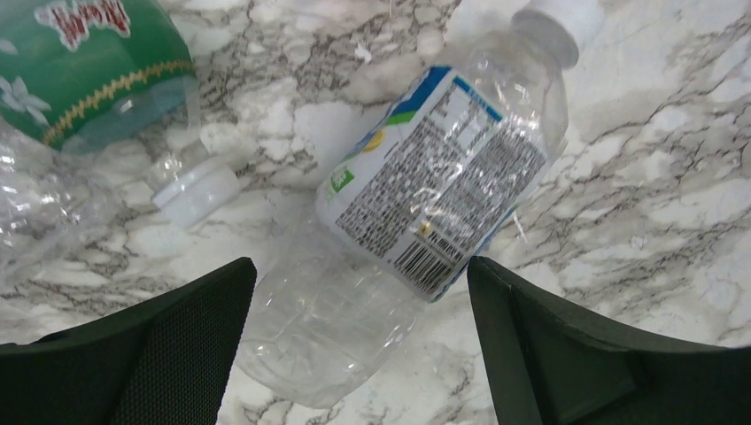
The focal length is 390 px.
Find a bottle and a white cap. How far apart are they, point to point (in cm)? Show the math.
Bottle: at (418, 197), depth ≈ 13.3 cm
White cap: at (207, 186), depth ≈ 14.2 cm
Offset in the image plane ≈ 7.7 cm
Depth offset = 14.2 - 13.3 = 0.9 cm
Straight-line distance = √(offset in the image plane² + depth offset²) = √(7.7² + 0.9²) = 7.8 cm
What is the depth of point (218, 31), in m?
0.17
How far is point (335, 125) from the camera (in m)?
0.19
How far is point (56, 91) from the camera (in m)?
0.11
